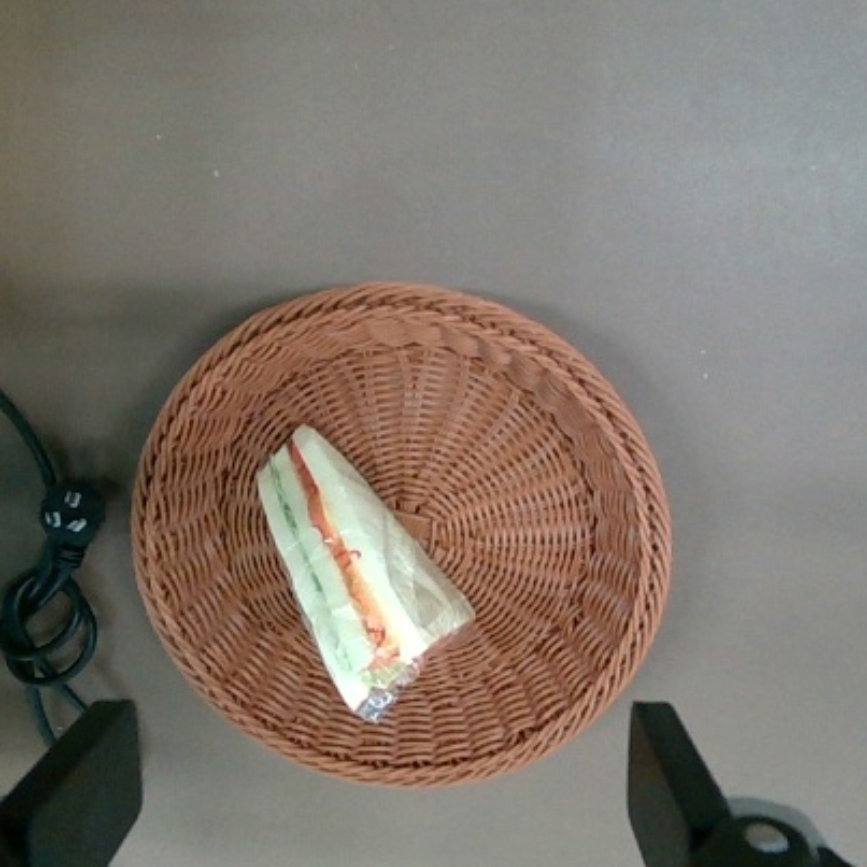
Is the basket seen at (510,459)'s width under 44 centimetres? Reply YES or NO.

YES

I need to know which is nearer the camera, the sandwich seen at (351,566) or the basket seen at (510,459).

The sandwich is in front.

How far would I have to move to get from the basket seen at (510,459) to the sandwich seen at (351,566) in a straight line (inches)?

roughly 4.7 inches

